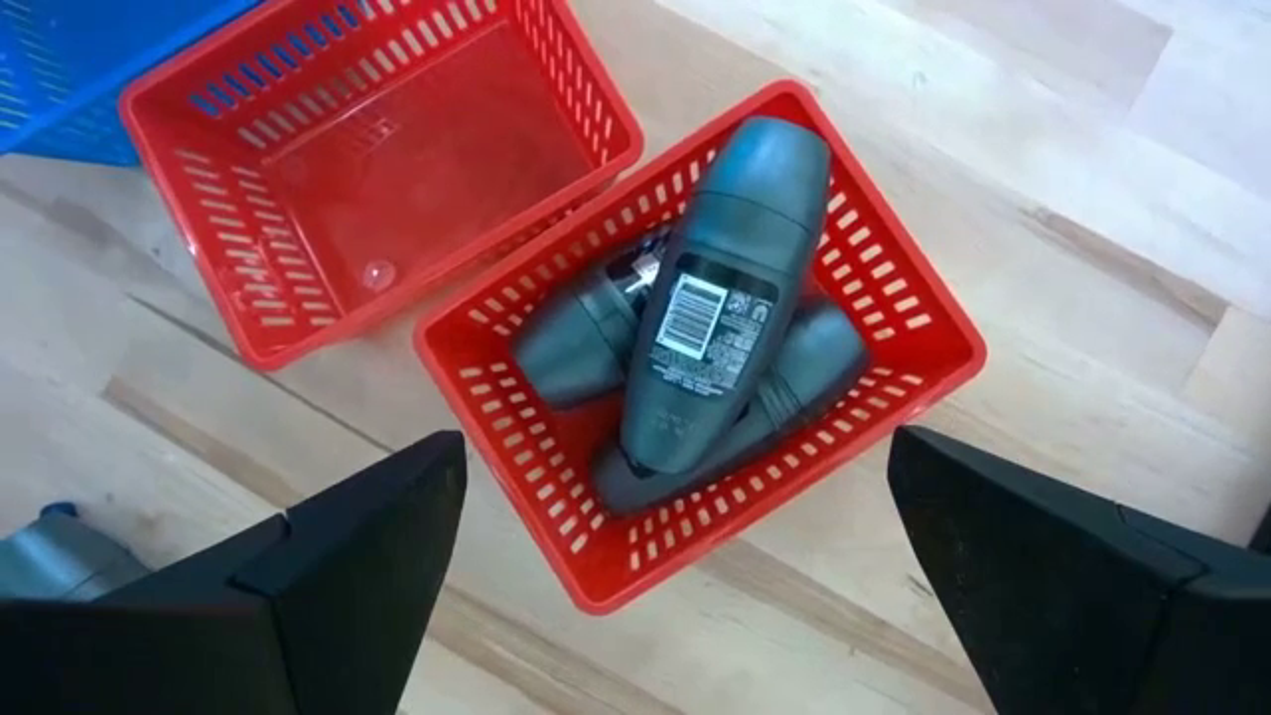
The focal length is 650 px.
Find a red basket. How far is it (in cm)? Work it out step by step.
Position in the image: (610, 555)
Edge pixels: (499, 477), (892, 215)
Size in the image = √((892 − 499)² + (477 − 215)²) = 472 px
Real size ≈ 15.2 cm
Distance from the camera = focal length × real size / size in the image = 650 × 15.2 / 472 = 20.9 cm
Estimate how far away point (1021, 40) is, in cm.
26.4
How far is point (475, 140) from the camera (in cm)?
27.1
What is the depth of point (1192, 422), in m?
0.25
